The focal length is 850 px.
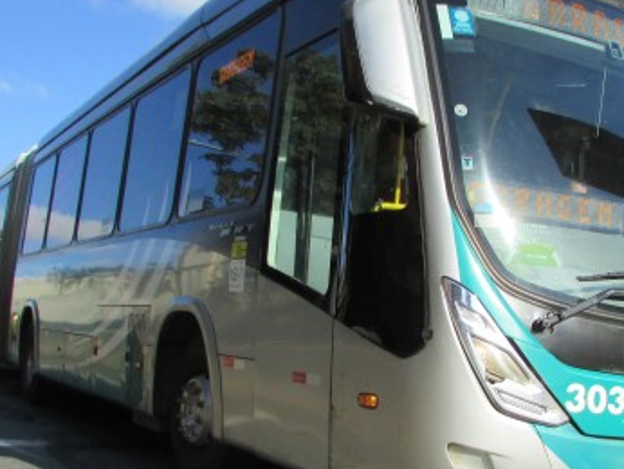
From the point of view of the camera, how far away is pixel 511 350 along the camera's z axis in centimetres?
358

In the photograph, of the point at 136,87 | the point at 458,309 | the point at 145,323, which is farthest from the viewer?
the point at 136,87

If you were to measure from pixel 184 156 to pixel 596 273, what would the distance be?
337cm

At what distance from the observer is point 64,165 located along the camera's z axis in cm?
1026

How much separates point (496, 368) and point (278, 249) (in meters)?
1.55

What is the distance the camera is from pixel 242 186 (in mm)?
5235

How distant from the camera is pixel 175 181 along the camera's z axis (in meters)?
6.35

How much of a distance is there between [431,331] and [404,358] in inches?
7.0

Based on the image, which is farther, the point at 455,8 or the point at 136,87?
the point at 136,87

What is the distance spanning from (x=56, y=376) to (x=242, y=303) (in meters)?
4.76

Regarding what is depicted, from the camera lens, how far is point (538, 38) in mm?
4309

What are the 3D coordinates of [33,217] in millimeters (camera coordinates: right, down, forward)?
(-3643, -226, 11384)

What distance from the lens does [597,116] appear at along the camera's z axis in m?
4.32

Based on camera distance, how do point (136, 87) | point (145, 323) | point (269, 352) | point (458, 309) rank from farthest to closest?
point (136, 87), point (145, 323), point (269, 352), point (458, 309)

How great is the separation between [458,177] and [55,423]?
21.5 feet

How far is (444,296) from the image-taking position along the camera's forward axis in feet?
11.8

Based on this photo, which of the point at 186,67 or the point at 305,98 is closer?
the point at 305,98

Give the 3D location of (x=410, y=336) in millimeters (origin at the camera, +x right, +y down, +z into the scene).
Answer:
(427, 441, 3670)

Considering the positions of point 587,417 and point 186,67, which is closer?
point 587,417

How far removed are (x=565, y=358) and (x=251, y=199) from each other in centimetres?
217

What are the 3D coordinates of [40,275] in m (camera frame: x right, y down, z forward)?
(-3.19, 0.48, 10.23)

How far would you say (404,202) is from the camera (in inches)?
150

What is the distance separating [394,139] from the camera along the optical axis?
3.95m
